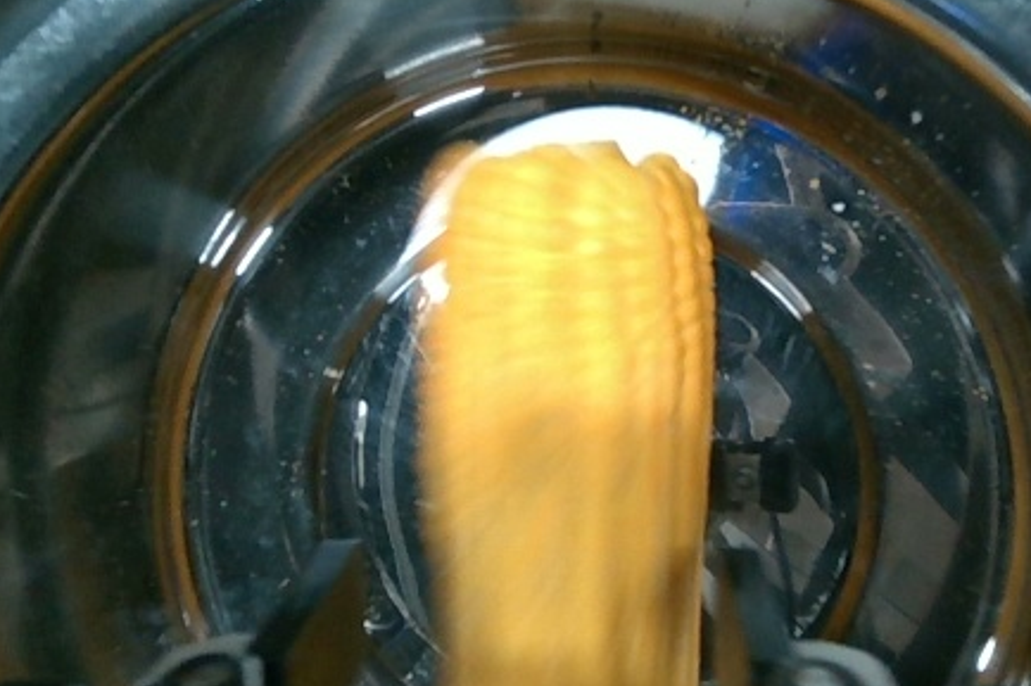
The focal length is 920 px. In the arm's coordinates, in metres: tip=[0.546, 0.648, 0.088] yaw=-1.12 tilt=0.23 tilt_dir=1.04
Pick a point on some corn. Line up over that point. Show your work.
Corn: pixel (568, 326)
Going straight down, the gripper lands at: (544, 592)
Gap right in the picture ≈ 0.006 m
Gap up in the picture ≈ 0.047 m
Picture right, in the arm's axes = (cos(yaw), sin(yaw)) = (cos(-1.12), sin(-1.12)) = (0.436, -0.900)
Picture up, in the arm's axes = (-sin(yaw), cos(yaw)) = (0.900, 0.436)
Move = gap right * picture right + gap up * picture up = 0.006 * (0.436, -0.900) + 0.047 * (0.900, 0.436) = (0.045, 0.015) m
Target = tip + move = (0.546, 0.648) + (0.045, 0.015) = (0.591, 0.663) m
Distance to move = sqrt(0.045^2 + 0.015^2) = 0.047 m
Lined up already (within 0.02 m)? 0.047 >= 0.02, so no
